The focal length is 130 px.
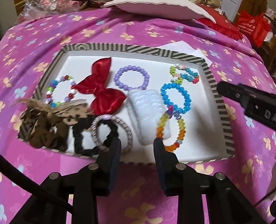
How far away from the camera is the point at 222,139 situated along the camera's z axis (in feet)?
0.631

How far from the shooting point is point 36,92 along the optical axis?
0.177m

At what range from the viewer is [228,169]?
18.1cm

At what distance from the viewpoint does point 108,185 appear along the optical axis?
69 mm

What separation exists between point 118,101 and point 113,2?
358 mm

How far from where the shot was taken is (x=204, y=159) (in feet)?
0.621

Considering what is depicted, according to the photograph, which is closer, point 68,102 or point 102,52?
point 68,102

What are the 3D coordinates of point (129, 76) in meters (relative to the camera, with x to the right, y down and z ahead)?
(-0.018, -0.069, 0.256)

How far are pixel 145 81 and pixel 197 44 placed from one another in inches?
11.41

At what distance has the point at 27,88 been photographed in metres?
0.219

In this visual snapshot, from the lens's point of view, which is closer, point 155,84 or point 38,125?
point 38,125

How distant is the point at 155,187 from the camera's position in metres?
0.163

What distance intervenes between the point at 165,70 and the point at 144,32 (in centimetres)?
19.2

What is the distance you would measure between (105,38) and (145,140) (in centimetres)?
30.7

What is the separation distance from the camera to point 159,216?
0.141 m

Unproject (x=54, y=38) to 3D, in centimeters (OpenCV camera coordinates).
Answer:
(-24.4, -21.1, 28.5)

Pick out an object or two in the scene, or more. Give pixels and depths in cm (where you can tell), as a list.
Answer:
- rainbow bead bracelet (171, 130)
- red satin bow (100, 90): 20.7 cm
- striped-rim tray (223, 118): 20.0 cm
- grey braided hair tie (126, 130)
- leopard-print scrunchie (40, 126)
- purple bead bracelet (132, 77)

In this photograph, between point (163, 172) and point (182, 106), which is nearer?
point (163, 172)
